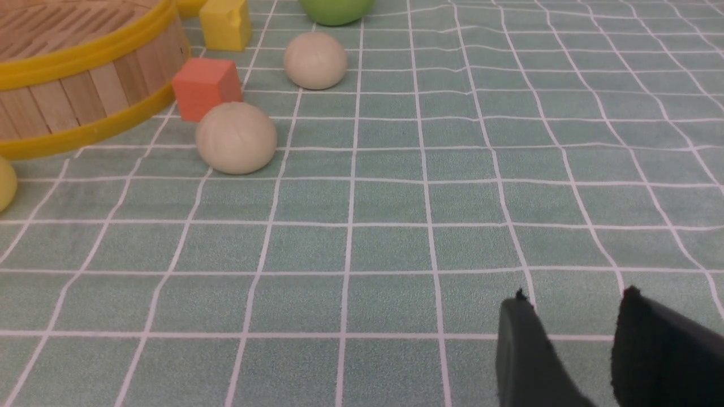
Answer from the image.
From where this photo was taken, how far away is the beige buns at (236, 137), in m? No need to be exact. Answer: 0.32 meters
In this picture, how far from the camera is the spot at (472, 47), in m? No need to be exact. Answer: 0.47 meters
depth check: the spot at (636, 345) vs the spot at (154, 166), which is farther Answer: The spot at (154, 166)
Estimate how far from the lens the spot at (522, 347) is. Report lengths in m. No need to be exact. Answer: 0.09 meters
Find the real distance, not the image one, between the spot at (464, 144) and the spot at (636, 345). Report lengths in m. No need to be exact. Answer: 0.27 meters
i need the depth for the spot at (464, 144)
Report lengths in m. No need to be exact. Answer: 0.36 meters
